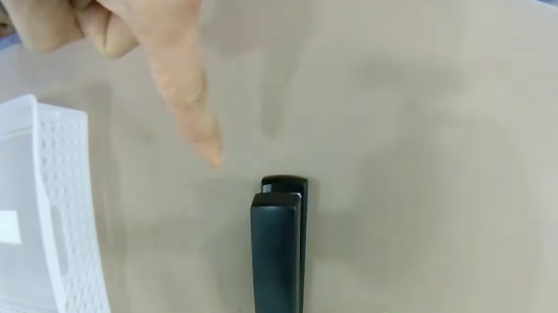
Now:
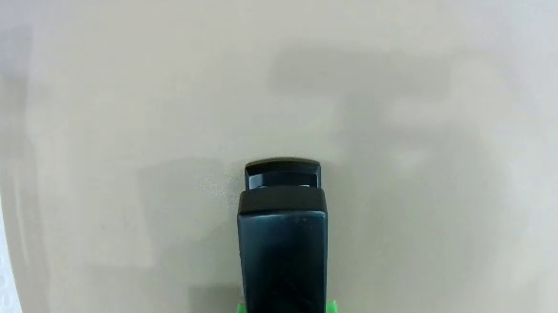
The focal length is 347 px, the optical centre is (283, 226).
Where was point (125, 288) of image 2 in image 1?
[181, 258]
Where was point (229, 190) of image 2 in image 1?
[248, 193]
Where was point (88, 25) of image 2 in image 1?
[151, 86]
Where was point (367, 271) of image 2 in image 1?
[340, 246]
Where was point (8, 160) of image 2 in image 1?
[98, 174]
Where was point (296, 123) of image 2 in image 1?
[287, 150]
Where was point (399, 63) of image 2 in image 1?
[354, 105]
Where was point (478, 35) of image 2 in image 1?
[415, 77]
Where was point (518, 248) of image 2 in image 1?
[460, 231]
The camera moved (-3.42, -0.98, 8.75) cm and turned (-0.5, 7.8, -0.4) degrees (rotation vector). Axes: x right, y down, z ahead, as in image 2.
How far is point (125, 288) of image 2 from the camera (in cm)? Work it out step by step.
In image 1: (181, 258)
Lens distortion: too large to triangulate
Depth ≈ 16.7 cm
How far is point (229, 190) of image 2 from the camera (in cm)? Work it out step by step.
In image 1: (248, 193)
Lens distortion: small
Without the rotation = (248, 193) rotated by (0.5, -7.8, 0.4) degrees = (200, 189)
Disparity in x = 200 − 229 = -29 px
Pixels from centre = 200 − 283 = -83 px
Depth = (focal length × move right − pixels from centre × move ahead) / disparity = (347 × (-3.42) − (-83) × 8.75) / (-29) = (-1186.74 − (-726.25)) / (-29) = -460.49 / (-29) = 15.9 cm
